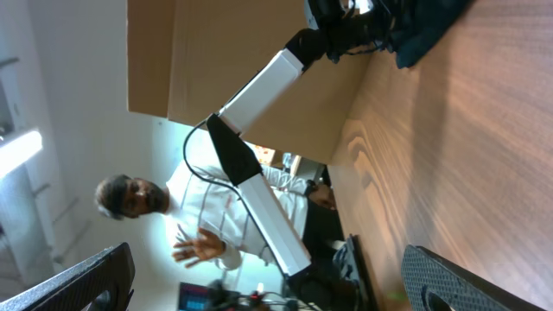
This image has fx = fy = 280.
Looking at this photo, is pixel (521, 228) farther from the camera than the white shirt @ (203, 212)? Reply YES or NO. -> NO.
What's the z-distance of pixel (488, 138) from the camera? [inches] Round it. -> 14 in.
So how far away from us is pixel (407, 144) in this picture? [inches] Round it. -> 21 in.
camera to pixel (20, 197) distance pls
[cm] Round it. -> 265 cm.
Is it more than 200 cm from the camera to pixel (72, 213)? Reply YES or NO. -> YES.
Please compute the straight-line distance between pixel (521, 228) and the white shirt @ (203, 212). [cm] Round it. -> 113 cm.
